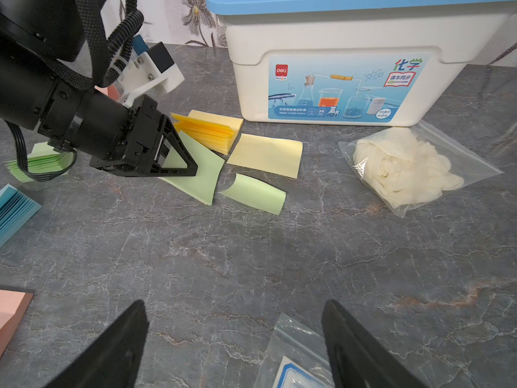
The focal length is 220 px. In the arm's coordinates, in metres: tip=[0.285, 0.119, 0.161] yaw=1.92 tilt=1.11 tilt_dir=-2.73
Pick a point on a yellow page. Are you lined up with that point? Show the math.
Yellow page: pixel (266, 155)
Spot straight below the gripper: (252, 340)
Gap right in the image ~ 0.032 m
Gap up in the image ~ 0.226 m
Image right, in the arm's axes = (cos(yaw), sin(yaw)) = (cos(1.92), sin(1.92)) = (-0.342, 0.940)
Image up, in the arm's axes = (-sin(yaw), cos(yaw)) = (-0.940, -0.342)
Move = gap right * image right + gap up * image up = 0.032 * (-0.342, 0.940) + 0.226 * (-0.940, -0.342) = (-0.223, -0.047) m
Goal = tip + move = (0.285, 0.119) + (-0.223, -0.047) = (0.062, 0.072) m
Distance to move = sqrt((-0.223)**2 + (-0.047)**2) = 0.228 m
Lined up (within 0.02 m)? 0.228 >= 0.02, so no
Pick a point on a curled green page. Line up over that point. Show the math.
Curled green page: pixel (253, 193)
Spot straight below the gripper: (252, 340)
Gap right in the image ~ 0.009 m
Gap up in the image ~ 0.160 m
Image right, in the arm's axes = (cos(yaw), sin(yaw)) = (cos(1.92), sin(1.92)) = (-0.342, 0.940)
Image up, in the arm's axes = (-sin(yaw), cos(yaw)) = (-0.940, -0.342)
Move = gap right * image right + gap up * image up = 0.009 * (-0.342, 0.940) + 0.160 * (-0.940, -0.342) = (-0.153, -0.046) m
Goal = tip + move = (0.285, 0.119) + (-0.153, -0.046) = (0.132, 0.073) m
Distance to move = sqrt((-0.153)**2 + (-0.046)**2) = 0.160 m
Already lined up (within 0.02 m)? 0.160 >= 0.02, so no
